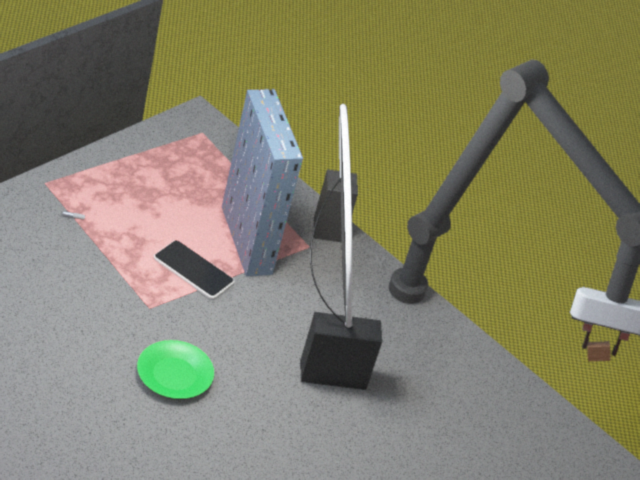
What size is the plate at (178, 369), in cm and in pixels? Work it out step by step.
True size ~ 14.0 cm
Endpoints: (138, 369), (213, 369)
Size in the image = 213 - 138 = 75 px
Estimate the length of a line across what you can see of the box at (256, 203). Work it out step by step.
True size ~ 34.6 cm
Endpoints: (243, 267), (279, 102)
Size in the image = sqrt((279 - 243)**2 + (267 - 102)**2) = 169 px
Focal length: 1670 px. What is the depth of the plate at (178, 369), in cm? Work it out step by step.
Distance from the camera = focal length * true size / size in the image = 1670 * 14.0 / 75 = 311.7 cm
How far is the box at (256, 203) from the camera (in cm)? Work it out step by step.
Distance from the camera = focal length * true size / size in the image = 1670 * 34.6 / 169 = 341.9 cm
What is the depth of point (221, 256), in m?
3.351
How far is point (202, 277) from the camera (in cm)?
328.4
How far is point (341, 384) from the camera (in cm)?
315.3
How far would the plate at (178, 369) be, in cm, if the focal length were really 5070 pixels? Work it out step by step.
Distance from the camera = focal length * true size / size in the image = 5070 * 14.0 / 75 = 946.4 cm
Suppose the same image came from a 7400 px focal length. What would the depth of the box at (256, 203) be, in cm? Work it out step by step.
Distance from the camera = focal length * true size / size in the image = 7400 * 34.6 / 169 = 1515.0 cm
